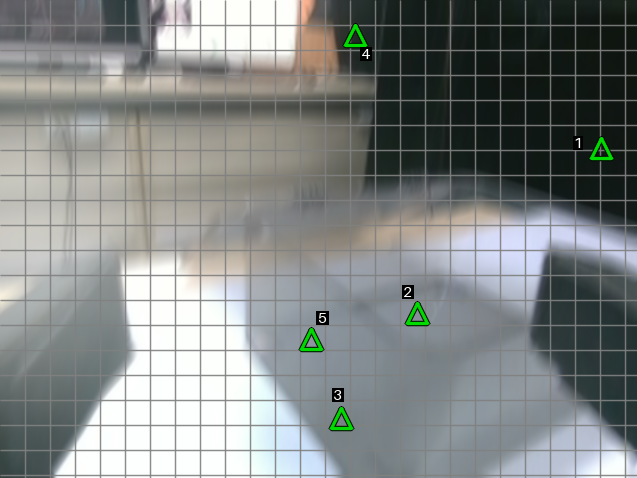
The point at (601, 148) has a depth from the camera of 1201 mm.
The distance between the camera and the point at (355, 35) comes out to 2023 mm.
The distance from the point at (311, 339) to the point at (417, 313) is 166 mm.
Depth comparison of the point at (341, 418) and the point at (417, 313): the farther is the point at (417, 313).
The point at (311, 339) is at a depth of 221 mm.
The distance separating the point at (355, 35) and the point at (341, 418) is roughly 2093 mm.
